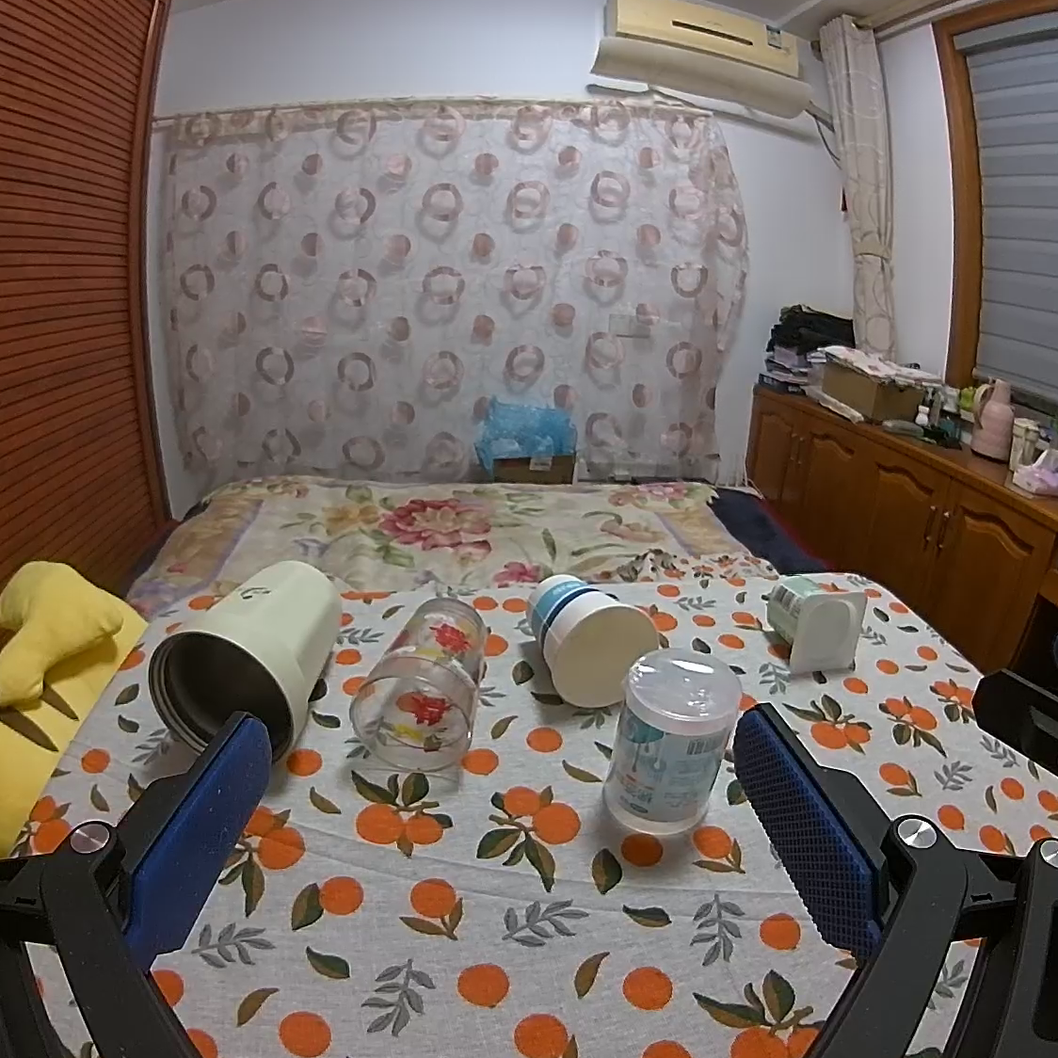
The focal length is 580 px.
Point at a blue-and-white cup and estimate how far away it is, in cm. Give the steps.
Pixel: (585, 648)
Edge pixels: (557, 695), (609, 594)
Apparent size = √((609 − 557)² + (695 − 594)²) = 114 px
True size ≈ 6.9 cm
Distance = focal length × true size / apparent size = 580 × 6.9 / 114 = 35.1 cm
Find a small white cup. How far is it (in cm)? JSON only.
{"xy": [818, 622], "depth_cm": 37.1}
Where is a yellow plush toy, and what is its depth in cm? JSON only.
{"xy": [21, 712], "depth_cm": 39.8}
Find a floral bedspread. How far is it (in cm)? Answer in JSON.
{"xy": [449, 533], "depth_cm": 128.9}
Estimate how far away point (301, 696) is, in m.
0.29
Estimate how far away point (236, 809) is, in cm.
9.3
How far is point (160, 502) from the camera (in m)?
1.24
